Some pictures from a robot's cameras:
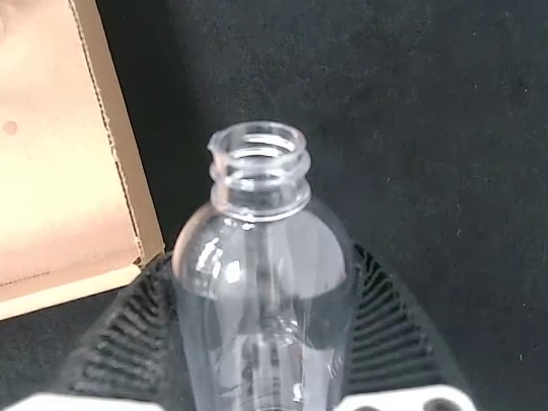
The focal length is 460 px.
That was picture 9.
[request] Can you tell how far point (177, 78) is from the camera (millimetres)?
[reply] around 214 mm
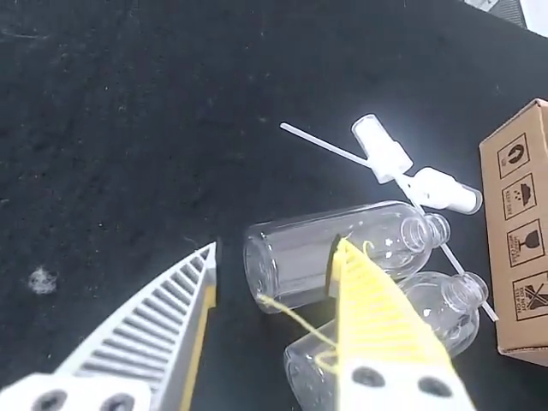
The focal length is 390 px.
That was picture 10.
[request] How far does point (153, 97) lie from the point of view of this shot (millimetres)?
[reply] around 234 mm
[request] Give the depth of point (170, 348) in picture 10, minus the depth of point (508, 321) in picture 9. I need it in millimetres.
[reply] -138 mm
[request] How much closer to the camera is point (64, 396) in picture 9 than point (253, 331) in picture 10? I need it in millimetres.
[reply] 103 mm
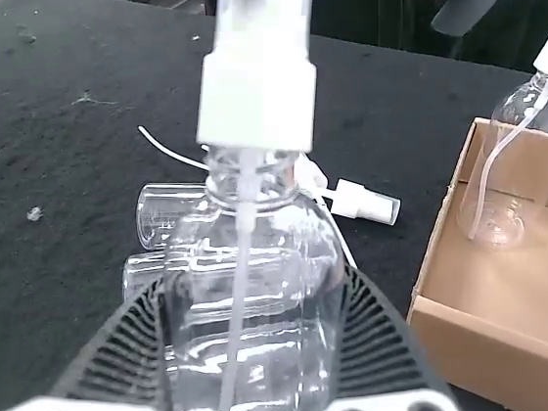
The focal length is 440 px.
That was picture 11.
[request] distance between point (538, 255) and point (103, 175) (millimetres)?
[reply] around 329 mm
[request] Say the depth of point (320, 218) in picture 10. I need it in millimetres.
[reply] around 191 mm
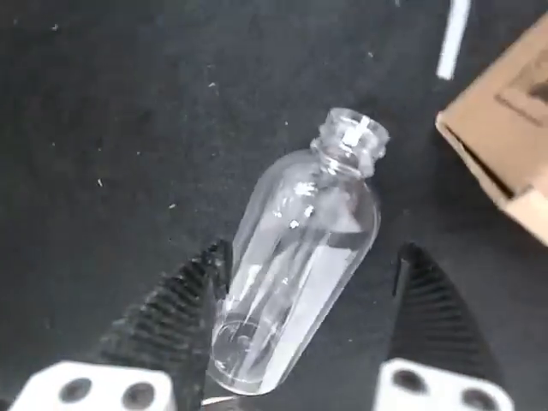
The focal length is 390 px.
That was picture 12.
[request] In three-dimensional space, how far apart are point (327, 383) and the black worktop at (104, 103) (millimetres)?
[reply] around 181 mm
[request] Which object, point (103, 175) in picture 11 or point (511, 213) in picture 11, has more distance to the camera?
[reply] point (103, 175) in picture 11
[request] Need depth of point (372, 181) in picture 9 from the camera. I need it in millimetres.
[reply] around 221 mm
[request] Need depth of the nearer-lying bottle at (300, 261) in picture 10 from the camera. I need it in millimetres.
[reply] around 171 mm
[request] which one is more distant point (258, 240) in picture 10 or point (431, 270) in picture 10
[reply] point (431, 270) in picture 10
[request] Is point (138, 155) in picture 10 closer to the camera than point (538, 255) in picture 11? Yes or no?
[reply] yes
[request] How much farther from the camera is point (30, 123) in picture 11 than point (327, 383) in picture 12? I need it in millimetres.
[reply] 216 mm
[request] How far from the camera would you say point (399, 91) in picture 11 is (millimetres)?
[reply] around 440 mm
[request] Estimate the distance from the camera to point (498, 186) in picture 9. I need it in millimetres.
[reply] around 225 mm
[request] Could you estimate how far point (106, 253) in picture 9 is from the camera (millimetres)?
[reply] around 214 mm
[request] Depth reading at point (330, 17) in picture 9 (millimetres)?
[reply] around 216 mm
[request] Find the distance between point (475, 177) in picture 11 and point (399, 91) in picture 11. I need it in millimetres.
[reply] around 180 mm
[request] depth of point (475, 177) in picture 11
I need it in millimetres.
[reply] around 287 mm
